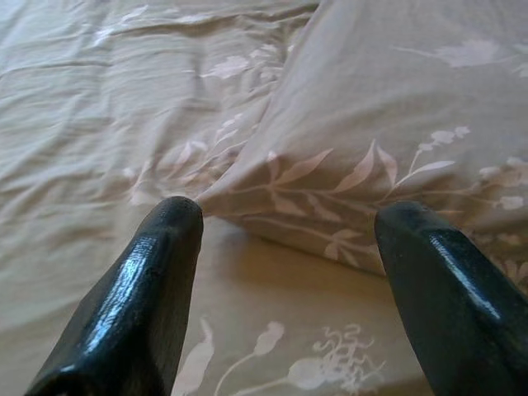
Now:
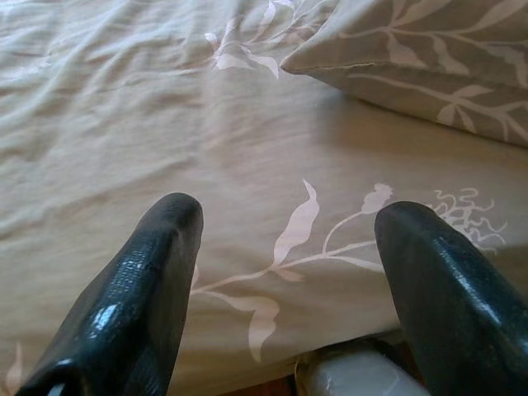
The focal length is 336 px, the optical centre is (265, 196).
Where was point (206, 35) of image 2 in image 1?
[126, 170]
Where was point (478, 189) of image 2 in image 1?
[360, 325]
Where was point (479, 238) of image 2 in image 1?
[362, 377]
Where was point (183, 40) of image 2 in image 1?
[103, 174]
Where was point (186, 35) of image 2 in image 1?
[106, 169]
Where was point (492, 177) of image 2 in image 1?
[374, 311]
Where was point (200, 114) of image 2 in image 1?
[110, 247]
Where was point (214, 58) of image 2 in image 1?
[129, 192]
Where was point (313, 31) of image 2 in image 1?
[220, 173]
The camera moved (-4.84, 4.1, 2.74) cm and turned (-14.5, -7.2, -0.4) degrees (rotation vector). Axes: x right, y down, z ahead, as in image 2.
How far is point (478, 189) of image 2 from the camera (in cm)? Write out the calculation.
Match in image 1: (360, 325)
Lens distortion: small
With the camera's turn undone = (360, 325) rotated by (14.5, 7.2, 0.4) degrees = (399, 238)
Disparity in x = 399 - 478 = -79 px
Pixels from centre = 399 - 265 = 134 px
Depth = (focal length · move right - pixels from centre · move ahead) / disparity = (336 · (-4.84) - 134 · 2.74) / (-79) = (-1626.24 - 367.16) / (-79) = -1993.4 / (-79) = 25.2 cm
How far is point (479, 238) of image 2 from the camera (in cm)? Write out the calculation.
Match in image 1: (362, 377)
Lens distortion: small
With the camera's turn undone = (362, 377) rotated by (14.5, 7.2, 0.4) degrees = (397, 284)
Disparity in x = 397 - 479 = -82 px
Pixels from centre = 397 - 265 = 132 px
Depth = (focal length · move right - pixels from centre · move ahead) / disparity = (336 · (-4.84) - 132 · 2.74) / (-82) = (-1626.24 - 361.68) / (-82) = -1987.92 / (-82) = 24.2 cm
